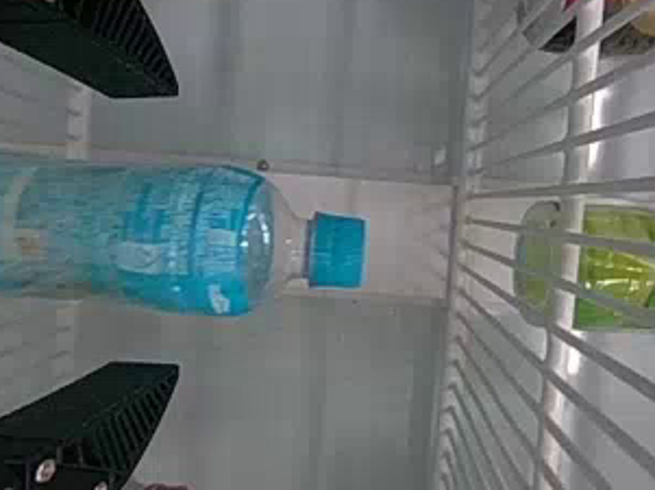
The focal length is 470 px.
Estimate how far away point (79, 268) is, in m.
0.180
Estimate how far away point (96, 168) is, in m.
0.194
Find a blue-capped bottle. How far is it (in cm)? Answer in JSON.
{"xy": [186, 240], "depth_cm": 17.4}
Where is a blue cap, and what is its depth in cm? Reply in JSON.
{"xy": [338, 231], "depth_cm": 19.4}
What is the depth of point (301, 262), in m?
0.196
